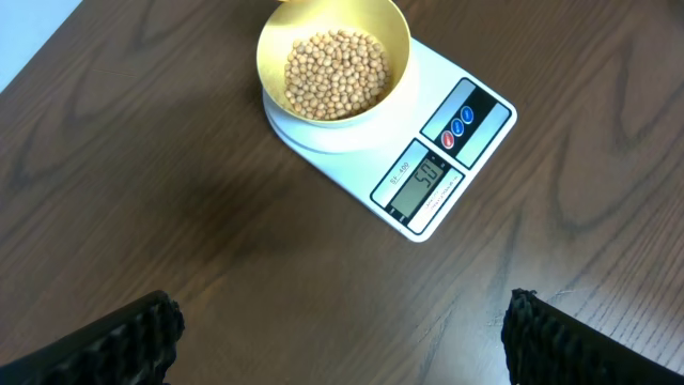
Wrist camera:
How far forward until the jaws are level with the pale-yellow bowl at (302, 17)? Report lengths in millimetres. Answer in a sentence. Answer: In the gripper's forward direction, the gap from the tips to the pale-yellow bowl at (302, 17) measures 255 millimetres.
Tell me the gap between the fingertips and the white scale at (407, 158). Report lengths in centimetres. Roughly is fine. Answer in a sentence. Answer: From the fingertips, the distance to the white scale at (407, 158) comes to 22 centimetres.
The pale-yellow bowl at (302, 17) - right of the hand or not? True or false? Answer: False.
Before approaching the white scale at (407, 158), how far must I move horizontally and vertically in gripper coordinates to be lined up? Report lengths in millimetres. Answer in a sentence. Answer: To center the white scale at (407, 158) on the tool axis, the gripper moves 56 millimetres right and 35 millimetres down.
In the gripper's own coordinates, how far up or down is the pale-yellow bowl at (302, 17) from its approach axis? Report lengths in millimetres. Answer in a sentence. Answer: In the gripper's own frame, the vertical correction needed to align with the pale-yellow bowl at (302, 17) is 76 millimetres up.
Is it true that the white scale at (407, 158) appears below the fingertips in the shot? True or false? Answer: False.
